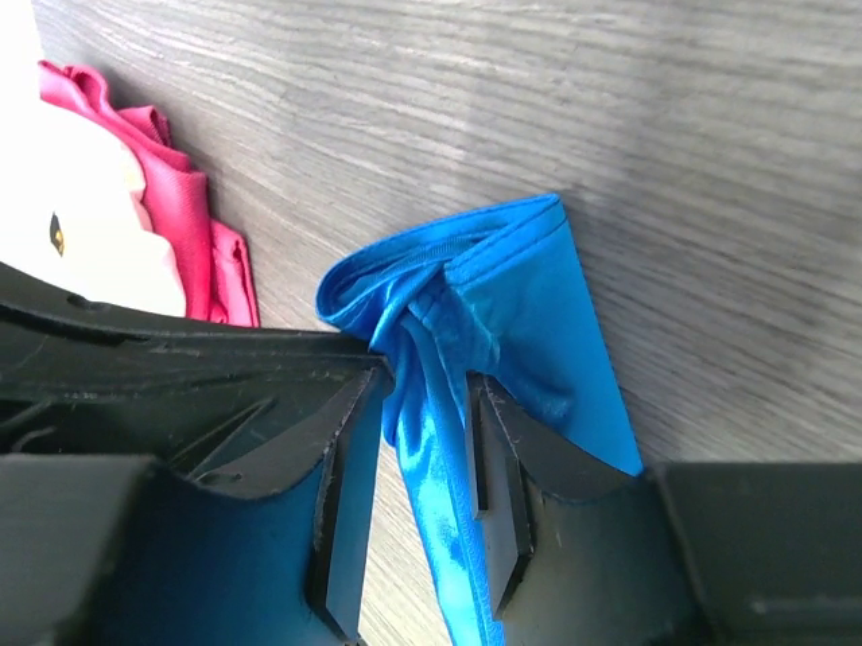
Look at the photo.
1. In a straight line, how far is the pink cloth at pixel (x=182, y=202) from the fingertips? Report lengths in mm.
176 mm
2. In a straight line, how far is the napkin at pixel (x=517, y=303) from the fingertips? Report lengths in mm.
39 mm
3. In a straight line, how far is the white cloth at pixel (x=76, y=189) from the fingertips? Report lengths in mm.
262 mm
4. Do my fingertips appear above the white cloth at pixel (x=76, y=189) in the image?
no
